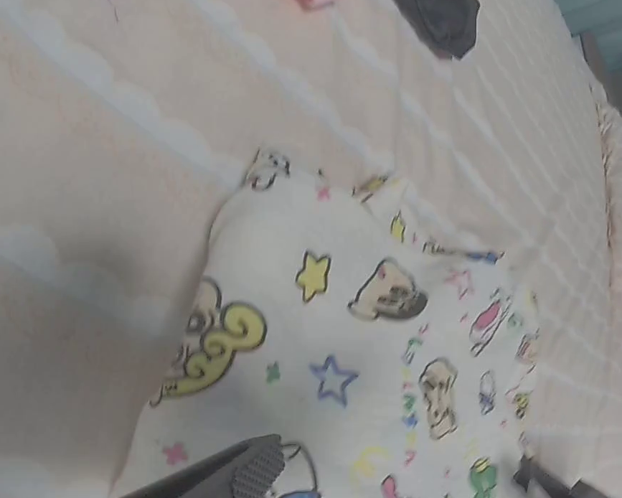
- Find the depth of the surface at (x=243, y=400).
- That's 128 mm.
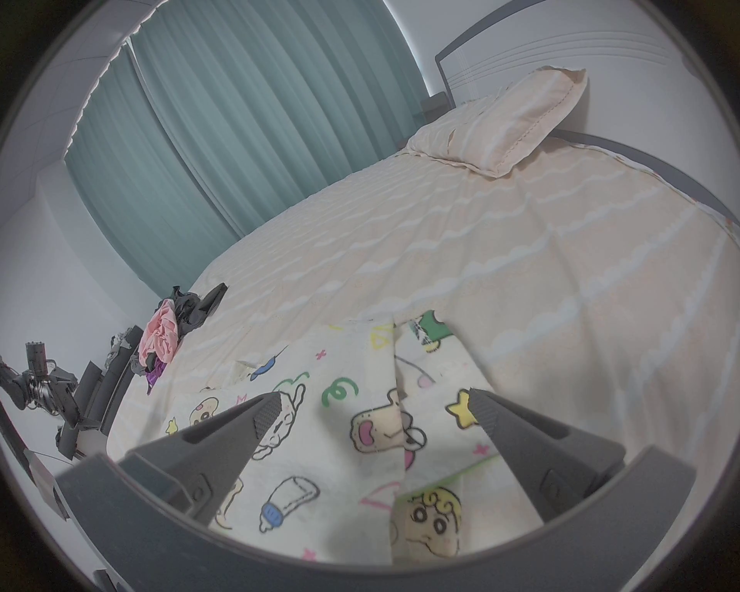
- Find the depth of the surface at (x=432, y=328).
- That's 118 mm.
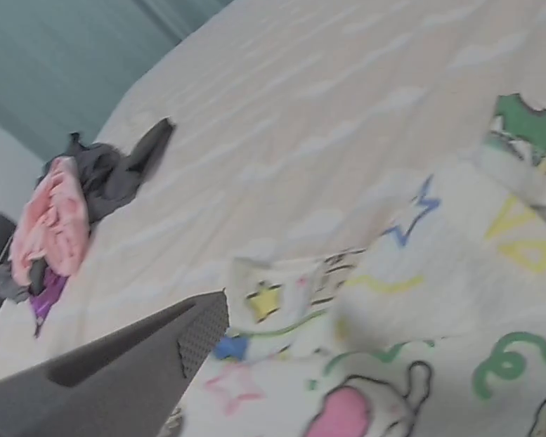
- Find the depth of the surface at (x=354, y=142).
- That's 239 mm.
